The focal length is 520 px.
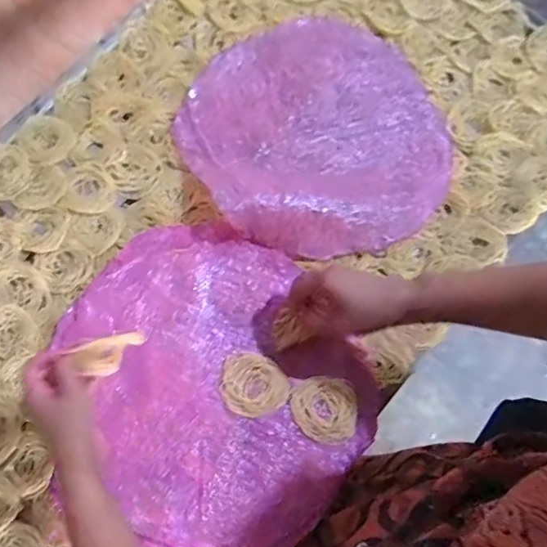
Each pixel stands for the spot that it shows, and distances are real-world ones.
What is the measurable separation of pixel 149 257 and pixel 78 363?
0.648ft

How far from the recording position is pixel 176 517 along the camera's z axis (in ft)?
1.710

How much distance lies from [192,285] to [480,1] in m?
0.606

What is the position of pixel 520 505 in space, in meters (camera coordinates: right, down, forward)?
(0.138, 0.138, 0.310)

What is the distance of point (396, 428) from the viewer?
143.8cm

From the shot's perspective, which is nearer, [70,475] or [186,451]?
[70,475]

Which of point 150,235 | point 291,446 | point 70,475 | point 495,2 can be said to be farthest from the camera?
point 495,2

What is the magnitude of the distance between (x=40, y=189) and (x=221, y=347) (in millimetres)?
320

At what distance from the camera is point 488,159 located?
80.2 centimetres

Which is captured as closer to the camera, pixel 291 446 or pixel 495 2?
pixel 291 446

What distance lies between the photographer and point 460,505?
404 mm

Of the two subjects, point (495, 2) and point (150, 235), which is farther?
point (495, 2)

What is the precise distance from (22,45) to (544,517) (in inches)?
32.96

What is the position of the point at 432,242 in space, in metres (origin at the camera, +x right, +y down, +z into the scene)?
(0.193, -0.027, 0.736)

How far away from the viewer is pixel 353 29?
850 mm

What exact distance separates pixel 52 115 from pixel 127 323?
1.046 ft

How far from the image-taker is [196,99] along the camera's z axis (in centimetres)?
75.2

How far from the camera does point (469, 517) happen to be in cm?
39.8

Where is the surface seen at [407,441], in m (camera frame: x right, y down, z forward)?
(0.345, 0.467, 1.422)

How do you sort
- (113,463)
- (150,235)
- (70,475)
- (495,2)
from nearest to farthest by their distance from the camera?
(70,475)
(113,463)
(150,235)
(495,2)

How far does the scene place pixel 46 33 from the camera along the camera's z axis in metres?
0.787

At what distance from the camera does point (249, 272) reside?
66.1 cm
